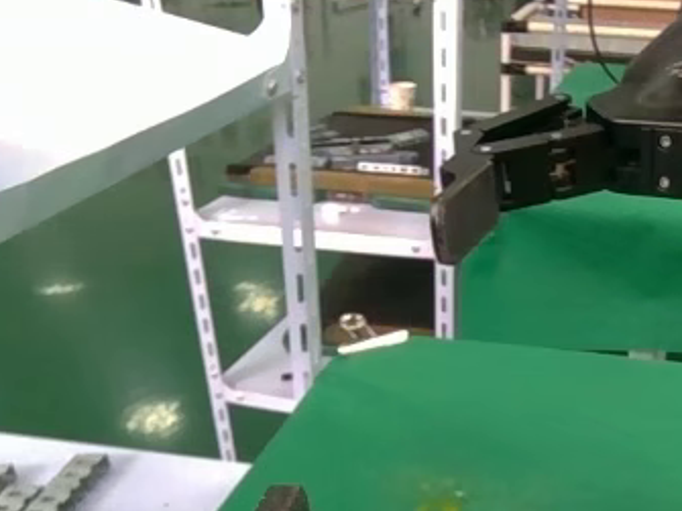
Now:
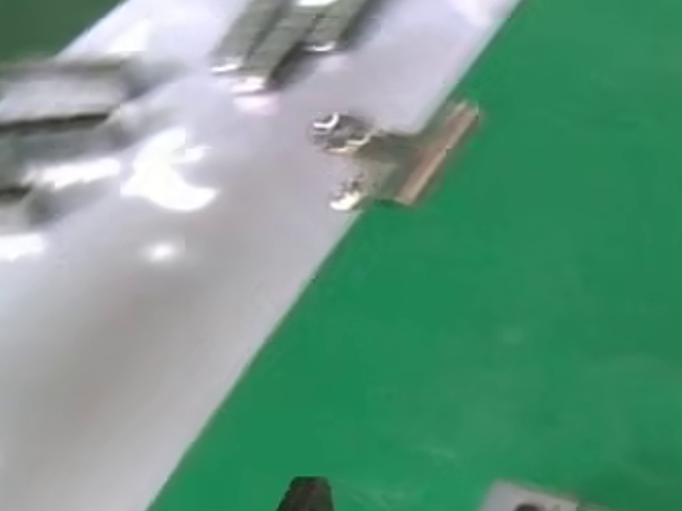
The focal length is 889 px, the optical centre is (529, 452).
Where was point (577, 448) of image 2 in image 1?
out of view
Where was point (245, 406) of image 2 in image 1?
out of view
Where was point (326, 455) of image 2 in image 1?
out of view
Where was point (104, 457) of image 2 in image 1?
out of view
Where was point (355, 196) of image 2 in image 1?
out of view
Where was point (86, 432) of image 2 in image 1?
out of view
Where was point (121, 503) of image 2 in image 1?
out of view
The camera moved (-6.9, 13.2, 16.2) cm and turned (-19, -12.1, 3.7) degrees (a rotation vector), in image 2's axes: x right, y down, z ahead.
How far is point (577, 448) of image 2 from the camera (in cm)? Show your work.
In image 1: out of view, so can't triangulate
Depth by eye ≈ 27.1 cm
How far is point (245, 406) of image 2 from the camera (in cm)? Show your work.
In image 1: out of view, so can't triangulate
Depth by eye ≈ 30.4 cm
